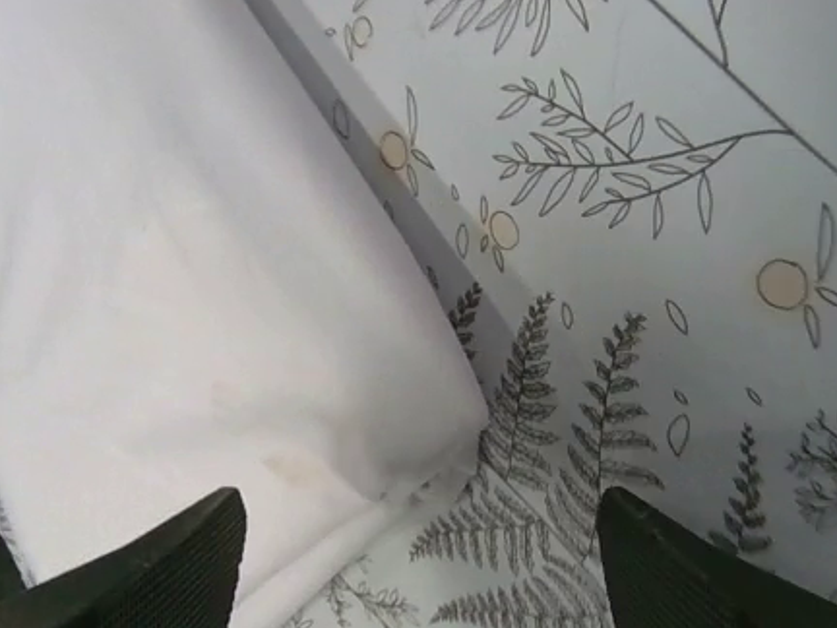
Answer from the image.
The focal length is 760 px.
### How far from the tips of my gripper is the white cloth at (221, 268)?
0.085 m

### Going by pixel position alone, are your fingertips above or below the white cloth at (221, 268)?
below

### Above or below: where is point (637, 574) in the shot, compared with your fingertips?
below

